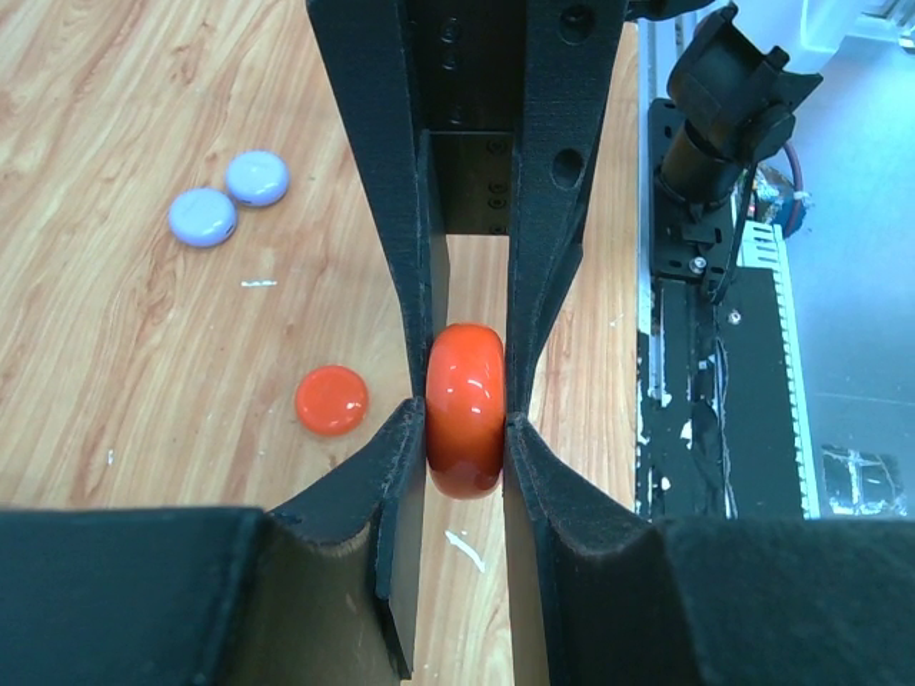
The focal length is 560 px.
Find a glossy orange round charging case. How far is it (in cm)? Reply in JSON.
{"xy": [465, 379], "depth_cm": 13.7}
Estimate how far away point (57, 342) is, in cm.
39.6
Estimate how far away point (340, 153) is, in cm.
48.7
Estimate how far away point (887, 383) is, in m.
0.429
